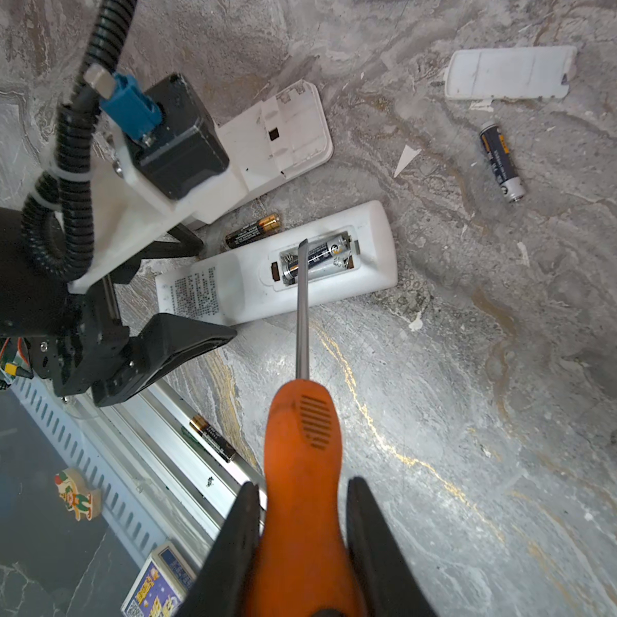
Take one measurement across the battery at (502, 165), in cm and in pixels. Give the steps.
True size ≈ 4.2 cm
Edge pixels: (487, 125), (516, 201)
Size in the image = √((516 - 487)² + (201 - 125)²) = 81 px
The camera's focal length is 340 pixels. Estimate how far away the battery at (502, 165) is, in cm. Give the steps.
Depth = focal length × true size / size in the image = 340 × 4.2 / 81 = 17.6 cm
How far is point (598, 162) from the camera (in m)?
0.171
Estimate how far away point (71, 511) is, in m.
0.327
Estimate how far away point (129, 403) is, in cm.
30.4
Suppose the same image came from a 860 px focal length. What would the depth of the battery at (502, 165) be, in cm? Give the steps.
Depth = focal length × true size / size in the image = 860 × 4.2 / 81 = 44.6 cm
